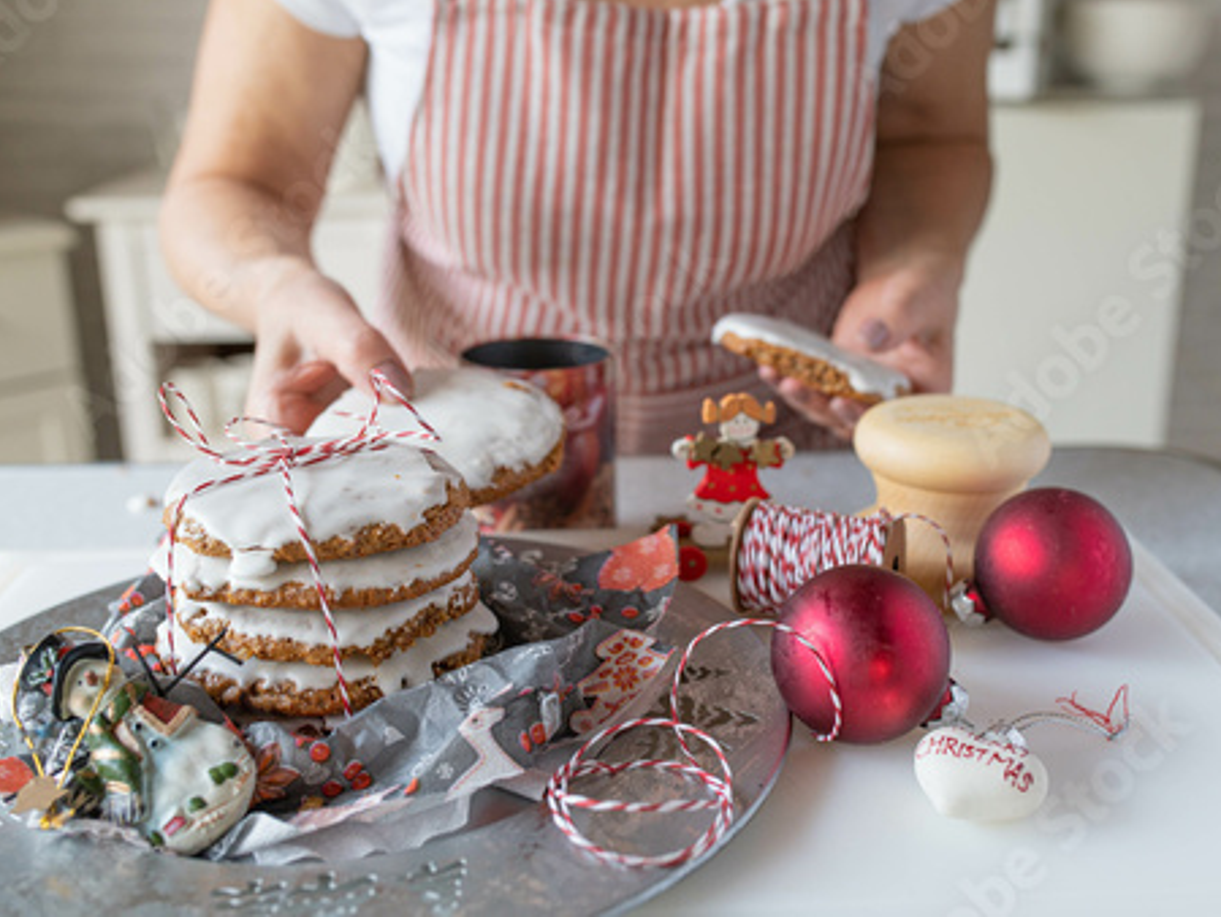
Q: How long is the gingerbread cookie at (321, 679) at its longest point? (Unit: cm)
A: 9.5 cm
Q: If you measured the wooden lid at (951, 443) with a tape, what would you get along its longest side? (Unit: cm)
A: 7.1 cm
Q: Checking: how far is the small ceramic figurine at (153, 755) from my camera right now? (Unit: cm)
A: 57.0 cm
Q: How far does the camera sit from the wooden lid at (951, 443)? (Unit: cm)
A: 70.3 cm
Q: what depth is the gingerbread cookie at (321, 679) at
(Unit: cm)
A: 62.0 cm
